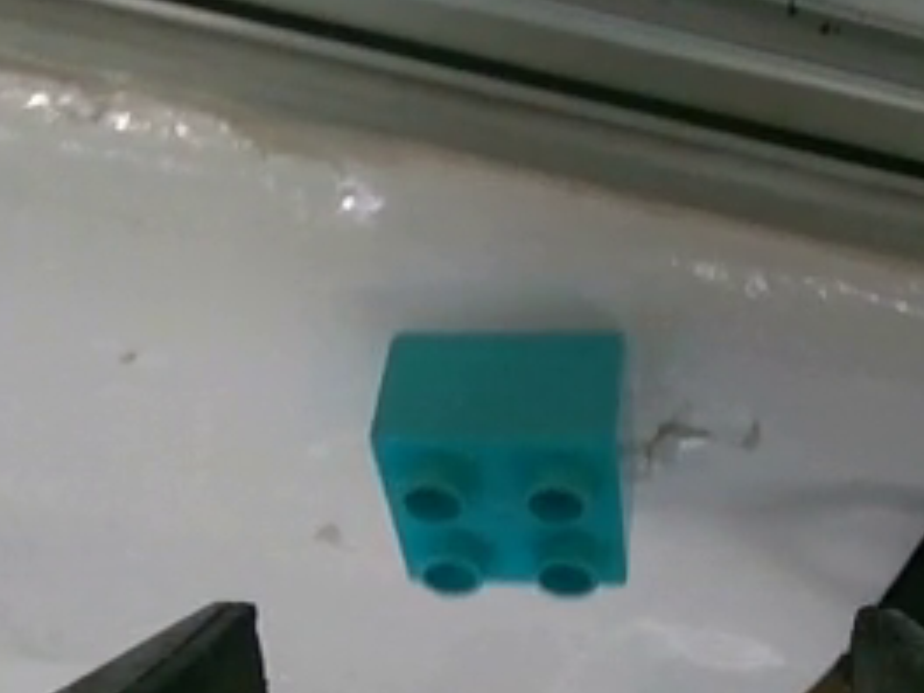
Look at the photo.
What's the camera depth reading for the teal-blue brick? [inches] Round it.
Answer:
7
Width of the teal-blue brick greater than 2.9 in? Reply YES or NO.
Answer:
NO
